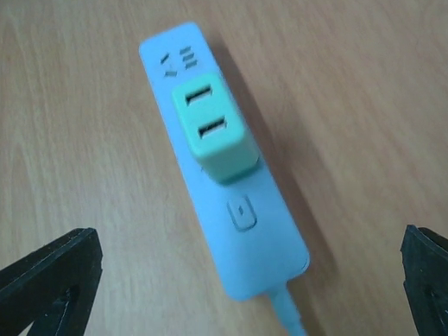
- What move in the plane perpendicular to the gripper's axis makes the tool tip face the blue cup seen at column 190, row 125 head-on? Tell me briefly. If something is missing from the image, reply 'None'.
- None
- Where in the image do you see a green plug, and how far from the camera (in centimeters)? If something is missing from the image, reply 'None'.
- column 217, row 132, 14.2 cm
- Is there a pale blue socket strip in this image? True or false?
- true
